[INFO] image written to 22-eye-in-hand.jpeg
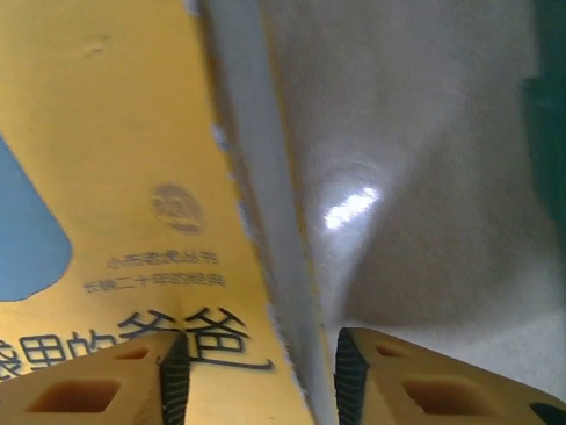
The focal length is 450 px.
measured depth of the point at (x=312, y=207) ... 85mm
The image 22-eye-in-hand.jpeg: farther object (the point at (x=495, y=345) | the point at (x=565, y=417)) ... the point at (x=495, y=345)
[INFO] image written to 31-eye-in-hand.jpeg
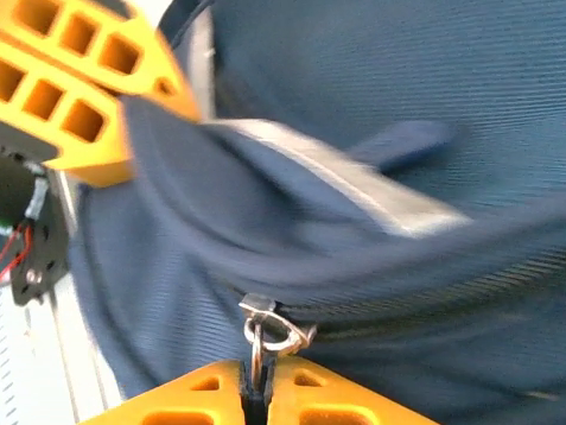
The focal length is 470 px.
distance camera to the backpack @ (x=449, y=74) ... 132mm
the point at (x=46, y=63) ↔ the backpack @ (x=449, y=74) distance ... 113mm
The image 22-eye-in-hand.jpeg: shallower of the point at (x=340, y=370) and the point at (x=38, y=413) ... the point at (x=38, y=413)
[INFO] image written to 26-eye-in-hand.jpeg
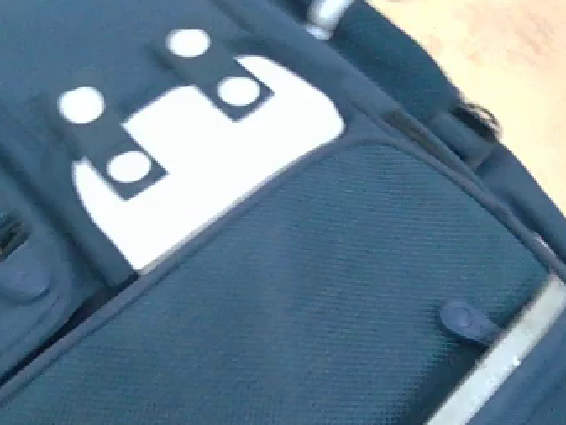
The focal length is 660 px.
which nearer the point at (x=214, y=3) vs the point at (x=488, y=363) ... the point at (x=488, y=363)
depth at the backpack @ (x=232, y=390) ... 214mm
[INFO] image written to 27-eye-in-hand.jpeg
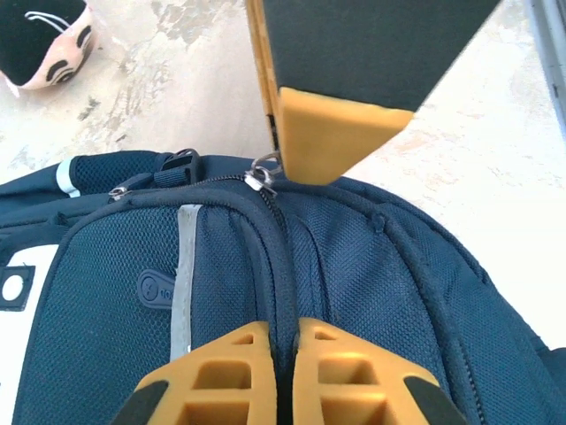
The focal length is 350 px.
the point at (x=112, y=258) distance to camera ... 143mm
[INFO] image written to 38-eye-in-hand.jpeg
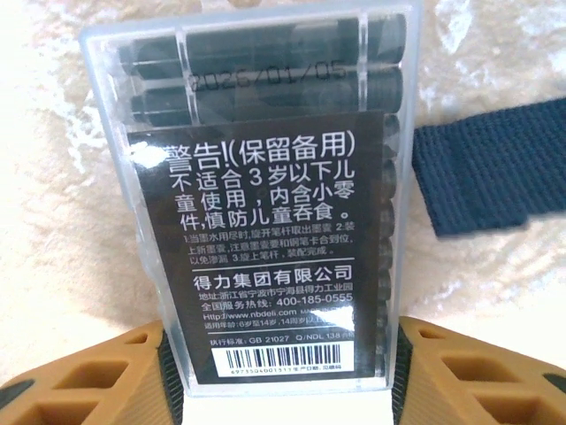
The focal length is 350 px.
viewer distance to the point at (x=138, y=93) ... 61mm
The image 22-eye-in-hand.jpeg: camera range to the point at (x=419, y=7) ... 61mm
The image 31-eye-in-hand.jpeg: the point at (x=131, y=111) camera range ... 125mm
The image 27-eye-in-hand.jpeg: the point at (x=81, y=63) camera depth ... 418mm
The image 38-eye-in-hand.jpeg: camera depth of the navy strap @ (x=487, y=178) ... 72mm
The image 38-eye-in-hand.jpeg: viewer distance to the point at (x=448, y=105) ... 72mm
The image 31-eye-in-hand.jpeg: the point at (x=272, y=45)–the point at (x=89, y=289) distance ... 119mm
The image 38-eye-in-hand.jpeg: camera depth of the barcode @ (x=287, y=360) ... 82mm
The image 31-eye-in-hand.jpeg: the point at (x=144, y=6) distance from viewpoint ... 448mm
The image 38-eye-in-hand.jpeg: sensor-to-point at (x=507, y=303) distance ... 95mm
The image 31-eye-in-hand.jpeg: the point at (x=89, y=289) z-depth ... 126mm
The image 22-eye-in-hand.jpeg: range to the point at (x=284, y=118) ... 75mm
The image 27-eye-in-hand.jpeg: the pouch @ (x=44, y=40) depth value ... 362mm
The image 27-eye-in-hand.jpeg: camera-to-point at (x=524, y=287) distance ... 208mm
